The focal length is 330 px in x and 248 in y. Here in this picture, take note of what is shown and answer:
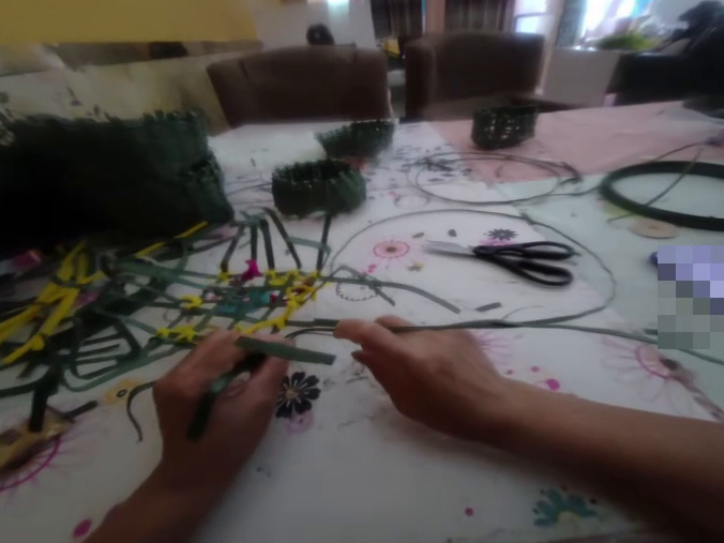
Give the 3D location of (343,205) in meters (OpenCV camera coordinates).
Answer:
(-0.030, -0.149, 0.553)

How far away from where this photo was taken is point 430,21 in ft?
12.739

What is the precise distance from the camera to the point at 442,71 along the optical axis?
131.0 centimetres

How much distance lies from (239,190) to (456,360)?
0.683 m

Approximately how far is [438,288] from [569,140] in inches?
29.30

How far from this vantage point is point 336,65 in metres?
1.264

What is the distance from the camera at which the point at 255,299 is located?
0.364m

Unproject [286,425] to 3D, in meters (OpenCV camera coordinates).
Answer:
(-0.060, 0.165, 0.297)

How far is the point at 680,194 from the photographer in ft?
1.675

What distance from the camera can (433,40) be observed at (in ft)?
4.113

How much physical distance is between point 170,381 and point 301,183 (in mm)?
398

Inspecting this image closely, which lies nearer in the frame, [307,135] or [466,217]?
[466,217]

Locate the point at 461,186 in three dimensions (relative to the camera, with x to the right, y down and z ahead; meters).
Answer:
(0.191, -0.215, 0.607)

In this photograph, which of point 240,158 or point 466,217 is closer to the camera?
point 466,217

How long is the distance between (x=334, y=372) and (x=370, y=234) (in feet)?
0.910

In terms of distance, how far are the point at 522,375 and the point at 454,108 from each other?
1.565 metres

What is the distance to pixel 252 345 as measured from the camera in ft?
0.685

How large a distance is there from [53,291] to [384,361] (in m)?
0.473

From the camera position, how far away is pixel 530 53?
1.300 metres

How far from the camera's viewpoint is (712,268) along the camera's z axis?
0.339m
